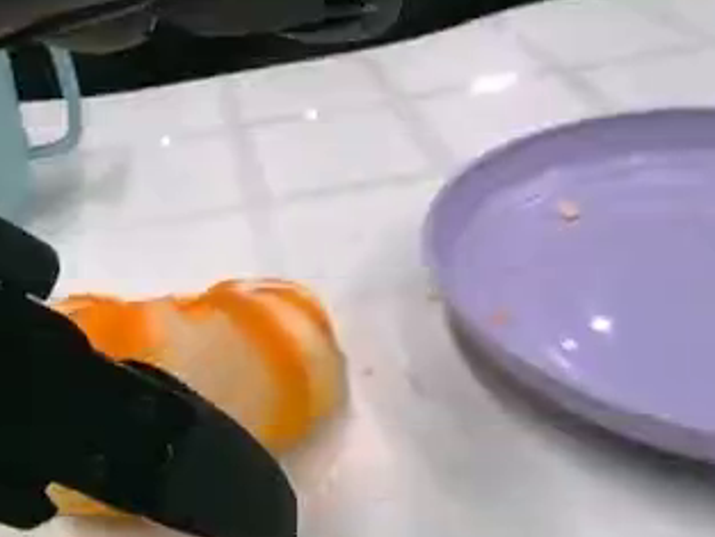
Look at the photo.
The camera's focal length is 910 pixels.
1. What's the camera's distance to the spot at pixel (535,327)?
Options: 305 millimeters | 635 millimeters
305 millimeters
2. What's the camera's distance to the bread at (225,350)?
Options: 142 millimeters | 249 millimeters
249 millimeters
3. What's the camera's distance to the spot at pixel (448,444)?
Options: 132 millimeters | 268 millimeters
268 millimeters
